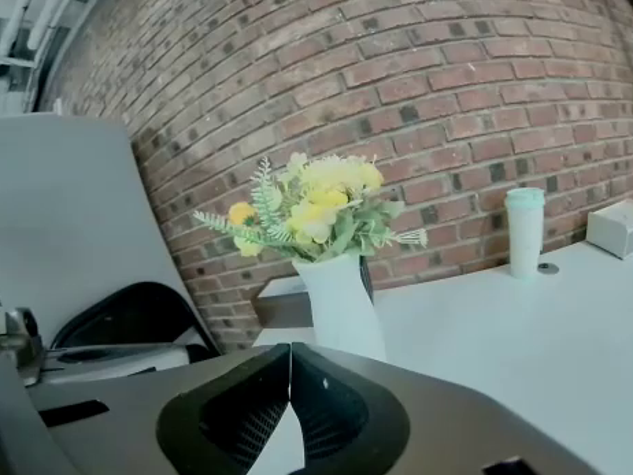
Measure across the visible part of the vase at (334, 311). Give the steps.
Physical size ≈ 7.3 cm
Edge pixels: (313, 318), (372, 301)
Apparent size = √((372 − 313)² + (318 − 301)²) = 61 px
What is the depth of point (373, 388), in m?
0.061
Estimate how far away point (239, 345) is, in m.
0.787
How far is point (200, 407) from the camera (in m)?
0.051
